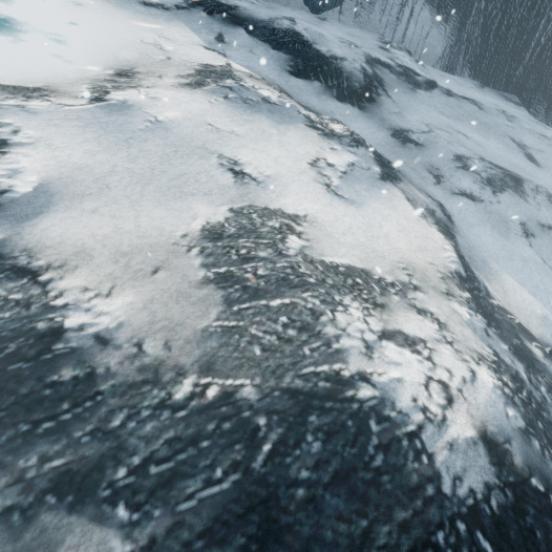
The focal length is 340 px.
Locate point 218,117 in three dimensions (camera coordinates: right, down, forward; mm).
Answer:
(-638, -1797, 3796)

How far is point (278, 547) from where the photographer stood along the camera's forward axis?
3.96 feet

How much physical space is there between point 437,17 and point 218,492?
1689cm

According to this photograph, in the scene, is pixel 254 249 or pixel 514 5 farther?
pixel 514 5

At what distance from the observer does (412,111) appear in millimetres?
7572

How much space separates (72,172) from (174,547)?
2.53 m

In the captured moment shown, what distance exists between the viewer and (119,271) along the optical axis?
2027 millimetres

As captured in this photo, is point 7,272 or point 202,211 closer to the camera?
point 7,272

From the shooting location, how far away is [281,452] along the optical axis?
1359 mm

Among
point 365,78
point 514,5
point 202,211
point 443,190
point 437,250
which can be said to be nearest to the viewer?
point 202,211

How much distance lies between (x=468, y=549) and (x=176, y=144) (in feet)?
11.3

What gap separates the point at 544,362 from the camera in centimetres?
241

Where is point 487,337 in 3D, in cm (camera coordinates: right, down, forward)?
(140, 41, 217)

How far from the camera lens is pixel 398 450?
1357mm

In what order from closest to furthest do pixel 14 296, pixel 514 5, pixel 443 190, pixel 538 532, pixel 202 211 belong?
pixel 538 532 < pixel 14 296 < pixel 202 211 < pixel 443 190 < pixel 514 5

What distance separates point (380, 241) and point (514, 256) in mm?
2719

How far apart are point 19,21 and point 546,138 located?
13.0m

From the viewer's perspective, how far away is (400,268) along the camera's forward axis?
8.20ft

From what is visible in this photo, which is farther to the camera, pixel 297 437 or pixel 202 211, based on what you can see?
pixel 202 211

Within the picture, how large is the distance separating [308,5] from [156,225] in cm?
1310

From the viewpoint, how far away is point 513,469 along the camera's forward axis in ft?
4.87

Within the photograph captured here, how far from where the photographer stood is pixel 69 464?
4.52 feet

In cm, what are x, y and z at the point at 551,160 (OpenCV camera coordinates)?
(734, -309, 859)
